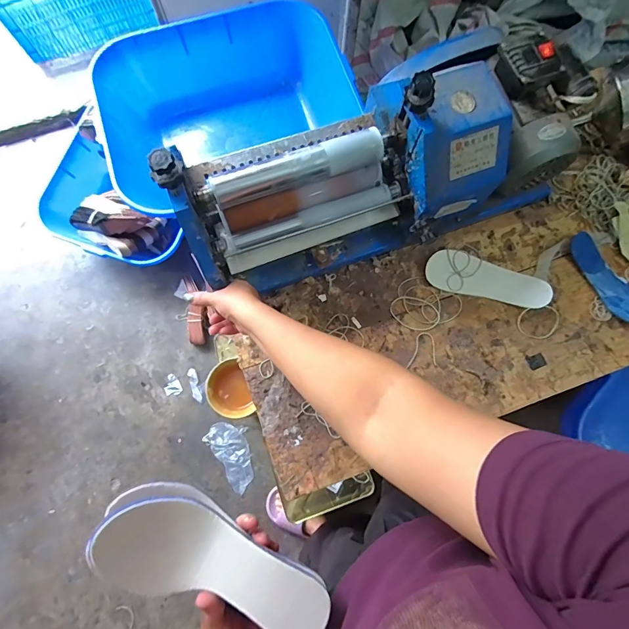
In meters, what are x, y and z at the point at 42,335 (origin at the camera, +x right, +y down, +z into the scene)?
(-0.985, 0.077, 1.352)

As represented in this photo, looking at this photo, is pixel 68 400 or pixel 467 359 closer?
pixel 467 359

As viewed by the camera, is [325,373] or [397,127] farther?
[397,127]

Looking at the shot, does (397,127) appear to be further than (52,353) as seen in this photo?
No

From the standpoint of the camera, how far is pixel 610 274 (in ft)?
2.361

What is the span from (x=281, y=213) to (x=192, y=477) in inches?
39.01

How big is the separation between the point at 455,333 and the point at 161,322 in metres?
1.064

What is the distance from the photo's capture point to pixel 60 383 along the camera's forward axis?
131.8 centimetres

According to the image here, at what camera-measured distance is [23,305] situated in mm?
1381

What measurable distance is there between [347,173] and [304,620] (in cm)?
54.4

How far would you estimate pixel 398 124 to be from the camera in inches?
21.95

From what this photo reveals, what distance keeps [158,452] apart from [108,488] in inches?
7.77

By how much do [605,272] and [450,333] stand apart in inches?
13.09

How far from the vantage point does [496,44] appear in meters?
0.584

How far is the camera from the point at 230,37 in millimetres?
991

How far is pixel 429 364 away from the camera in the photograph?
675 millimetres

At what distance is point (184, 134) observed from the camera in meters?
1.056

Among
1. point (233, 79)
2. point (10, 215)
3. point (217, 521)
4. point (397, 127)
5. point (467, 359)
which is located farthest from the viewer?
point (10, 215)

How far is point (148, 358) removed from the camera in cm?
135.0

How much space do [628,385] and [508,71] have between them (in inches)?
37.65

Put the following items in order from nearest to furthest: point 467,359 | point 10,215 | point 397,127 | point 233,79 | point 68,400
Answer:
point 397,127 < point 467,359 < point 233,79 < point 68,400 < point 10,215

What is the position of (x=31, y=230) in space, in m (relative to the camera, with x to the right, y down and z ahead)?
(-1.091, -0.323, 1.443)

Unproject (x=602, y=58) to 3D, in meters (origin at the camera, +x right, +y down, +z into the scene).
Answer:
(0.873, -0.775, 1.133)
